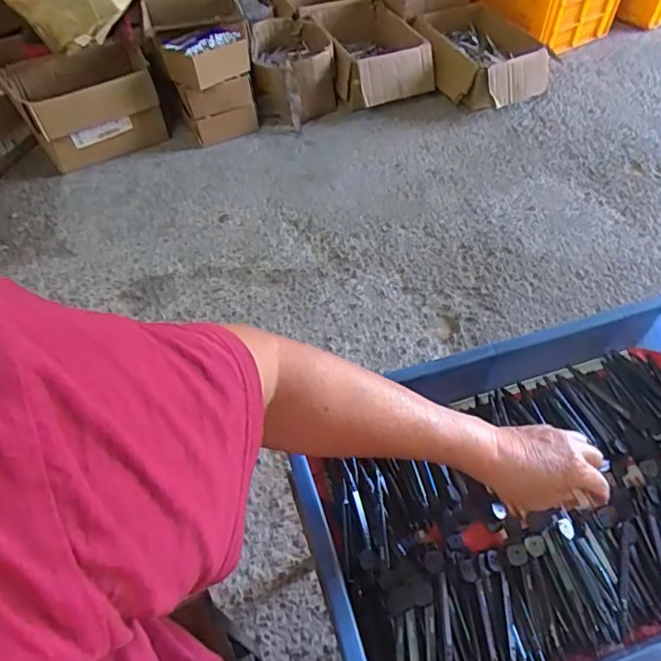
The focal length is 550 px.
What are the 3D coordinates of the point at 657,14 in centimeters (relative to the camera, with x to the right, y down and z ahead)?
(94.1, -90.7, 151.0)

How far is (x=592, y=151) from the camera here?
1.26m

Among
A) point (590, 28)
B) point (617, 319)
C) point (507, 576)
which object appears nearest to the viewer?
point (507, 576)

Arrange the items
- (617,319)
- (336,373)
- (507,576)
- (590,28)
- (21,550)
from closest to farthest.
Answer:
(21,550) → (336,373) → (507,576) → (617,319) → (590,28)

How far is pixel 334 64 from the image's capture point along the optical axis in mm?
1287

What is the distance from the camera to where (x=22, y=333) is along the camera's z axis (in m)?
0.19

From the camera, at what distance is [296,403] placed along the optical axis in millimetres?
345

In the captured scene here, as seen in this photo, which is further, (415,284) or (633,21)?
(633,21)

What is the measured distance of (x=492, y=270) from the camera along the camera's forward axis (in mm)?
1090

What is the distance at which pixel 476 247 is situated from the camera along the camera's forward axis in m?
1.13

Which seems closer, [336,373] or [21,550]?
[21,550]

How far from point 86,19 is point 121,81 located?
11.8cm

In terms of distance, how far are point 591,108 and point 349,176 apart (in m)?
0.66

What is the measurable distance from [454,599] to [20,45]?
1291mm

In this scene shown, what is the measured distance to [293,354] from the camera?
1.137 feet

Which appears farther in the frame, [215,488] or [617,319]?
[617,319]

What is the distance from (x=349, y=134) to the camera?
1351 mm

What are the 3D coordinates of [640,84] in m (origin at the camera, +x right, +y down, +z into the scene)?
(0.814, -0.645, 1.381)

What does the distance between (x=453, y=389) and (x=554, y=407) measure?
112 mm

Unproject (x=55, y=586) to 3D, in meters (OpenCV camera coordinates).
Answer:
(-0.087, 0.082, 0.186)

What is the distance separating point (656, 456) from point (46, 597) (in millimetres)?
527

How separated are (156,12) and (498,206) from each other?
917mm

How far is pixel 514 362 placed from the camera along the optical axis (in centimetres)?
55.1
